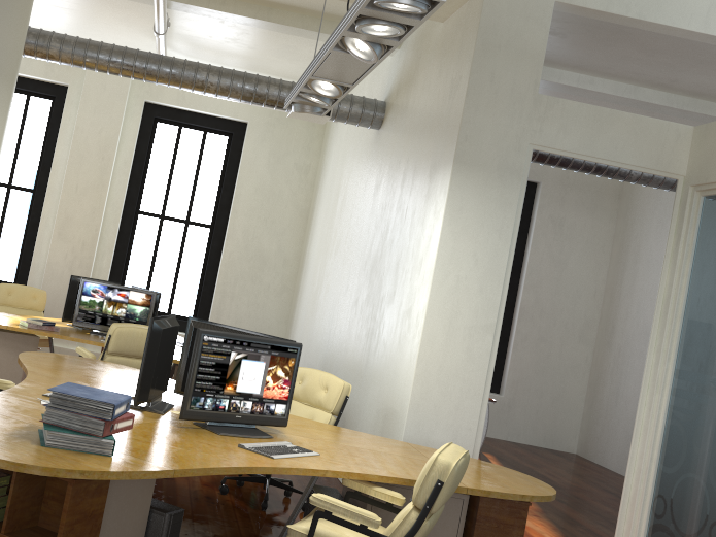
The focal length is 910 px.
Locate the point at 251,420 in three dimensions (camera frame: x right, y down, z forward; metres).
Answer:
(-0.62, 0.87, 5.29)

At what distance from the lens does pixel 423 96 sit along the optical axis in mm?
8269

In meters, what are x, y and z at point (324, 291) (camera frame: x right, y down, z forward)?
(-0.43, 0.28, 11.27)

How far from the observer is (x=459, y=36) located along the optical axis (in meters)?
7.49

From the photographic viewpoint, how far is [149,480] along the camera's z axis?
436 centimetres

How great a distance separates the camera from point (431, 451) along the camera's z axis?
6.14 meters

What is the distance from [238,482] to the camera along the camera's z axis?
7.18 m

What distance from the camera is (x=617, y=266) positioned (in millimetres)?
14462

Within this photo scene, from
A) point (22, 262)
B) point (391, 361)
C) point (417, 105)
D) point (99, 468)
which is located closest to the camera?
point (99, 468)

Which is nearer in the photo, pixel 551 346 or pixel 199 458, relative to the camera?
pixel 199 458

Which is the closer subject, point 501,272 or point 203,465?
point 203,465

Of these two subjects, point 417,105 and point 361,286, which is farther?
point 361,286

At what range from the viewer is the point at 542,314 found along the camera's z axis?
14.5 m

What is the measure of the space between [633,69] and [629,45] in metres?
0.77

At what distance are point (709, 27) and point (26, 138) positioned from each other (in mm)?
15399

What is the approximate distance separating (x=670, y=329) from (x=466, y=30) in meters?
2.74

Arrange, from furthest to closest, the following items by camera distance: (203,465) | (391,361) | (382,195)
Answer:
(382,195) → (391,361) → (203,465)

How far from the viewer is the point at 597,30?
339 inches

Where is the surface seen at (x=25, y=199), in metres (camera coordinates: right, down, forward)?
(-7.28, -1.50, 19.24)

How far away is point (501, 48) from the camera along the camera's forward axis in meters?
7.08

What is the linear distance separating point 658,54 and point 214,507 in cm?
592

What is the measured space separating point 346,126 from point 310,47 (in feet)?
5.00

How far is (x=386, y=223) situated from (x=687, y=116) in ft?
13.1
